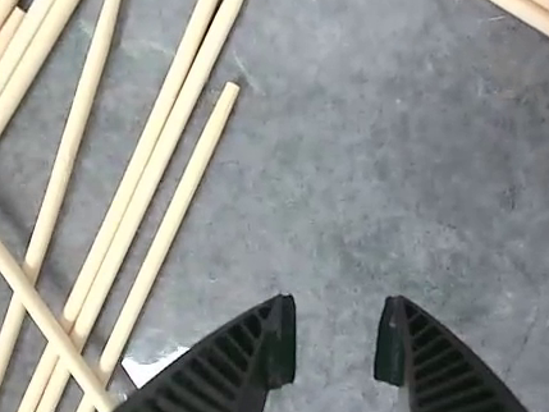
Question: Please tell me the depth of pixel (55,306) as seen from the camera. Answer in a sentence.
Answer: The depth is 0.210 m.

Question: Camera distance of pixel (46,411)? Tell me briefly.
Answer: 0.209 m.

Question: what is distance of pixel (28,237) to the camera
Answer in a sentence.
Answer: It's about 0.211 m away.

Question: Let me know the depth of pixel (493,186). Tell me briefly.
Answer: Estimated at 0.175 m.

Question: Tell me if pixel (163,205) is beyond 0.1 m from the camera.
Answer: Yes.

